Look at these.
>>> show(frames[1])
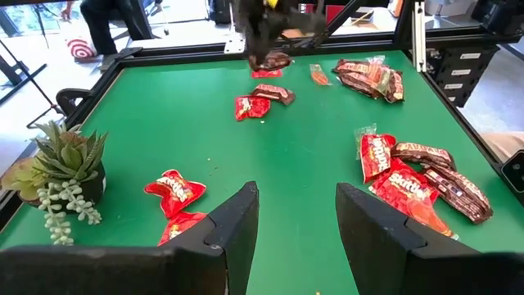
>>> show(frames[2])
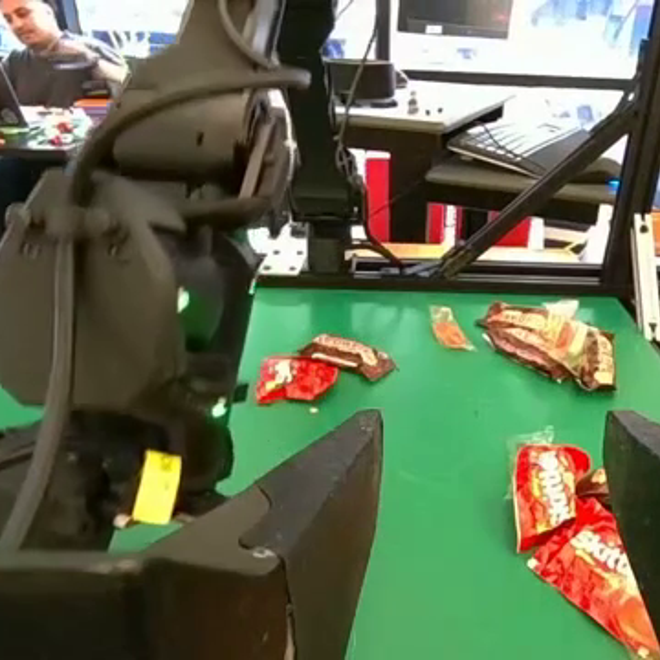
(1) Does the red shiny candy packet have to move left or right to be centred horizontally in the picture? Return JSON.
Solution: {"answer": "left"}
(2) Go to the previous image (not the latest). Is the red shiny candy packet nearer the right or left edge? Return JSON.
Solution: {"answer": "left"}
